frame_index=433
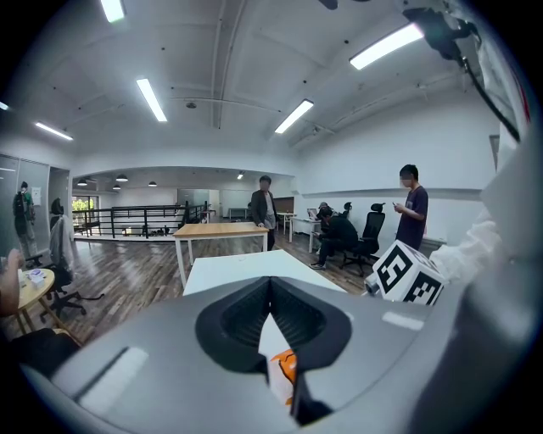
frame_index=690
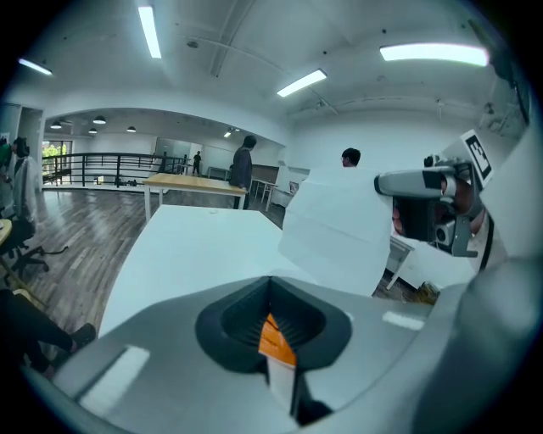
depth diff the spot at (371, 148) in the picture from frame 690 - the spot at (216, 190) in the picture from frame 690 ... 0.48 metres.
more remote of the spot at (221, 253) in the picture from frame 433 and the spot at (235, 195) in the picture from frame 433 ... The spot at (235, 195) in the picture from frame 433.
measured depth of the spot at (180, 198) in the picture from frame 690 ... 2.56 metres.
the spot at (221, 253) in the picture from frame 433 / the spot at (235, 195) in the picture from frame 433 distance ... 2.66 metres.
